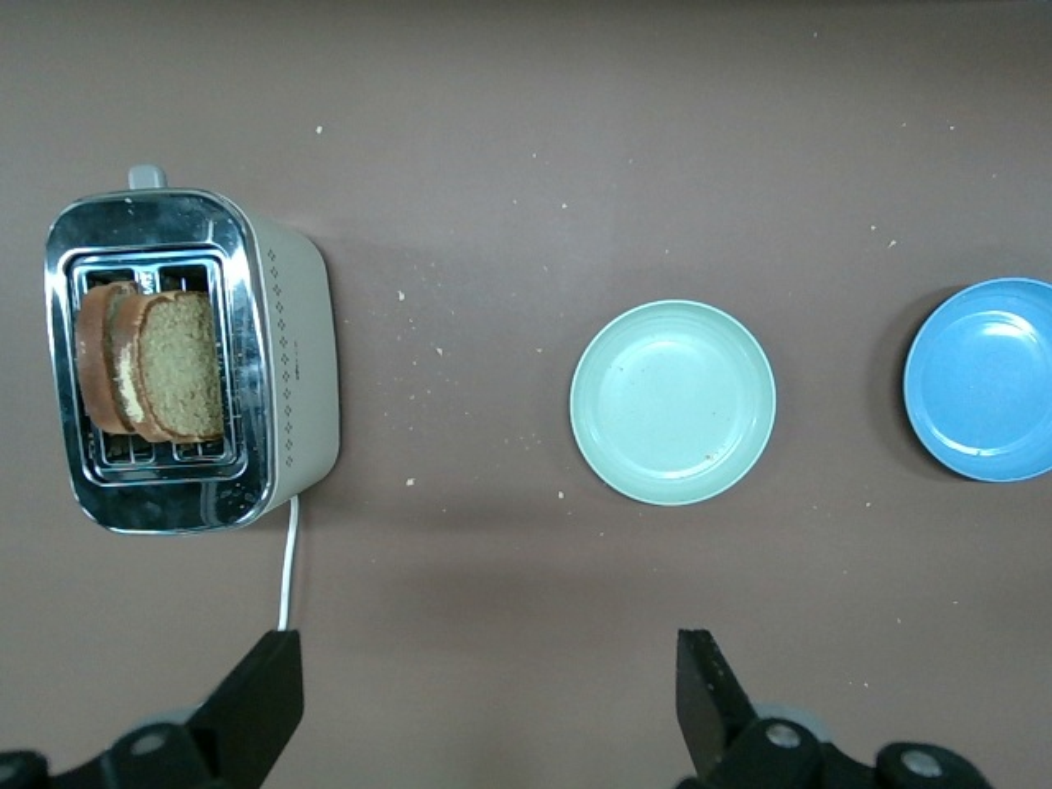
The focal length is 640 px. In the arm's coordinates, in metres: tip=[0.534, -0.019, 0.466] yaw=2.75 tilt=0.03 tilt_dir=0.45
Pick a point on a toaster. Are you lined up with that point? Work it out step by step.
Toaster: at (299, 362)
Spot straight below the gripper: (530, 412)
Error right in the picture ≈ -0.184 m
Error up in the picture ≈ 0.058 m
Picture right, in the arm's axes = (cos(yaw), sin(yaw)) = (cos(2.75), sin(2.75)) = (-0.924, 0.382)
Picture up, in the arm's axes = (-sin(yaw), cos(yaw)) = (-0.382, -0.924)
Move = error right × picture right + error up × picture up = -0.184 × (-0.924, 0.382) + 0.058 × (-0.382, -0.924) = (0.148, -0.124) m
New position = tip + move = (0.534, -0.019) + (0.148, -0.124) = (0.682, -0.143) m
Length of the move = √(0.148² + (-0.124)²) = 0.193 m
Lined up (within 0.02 m)? 0.193 ≥ 0.02, so no
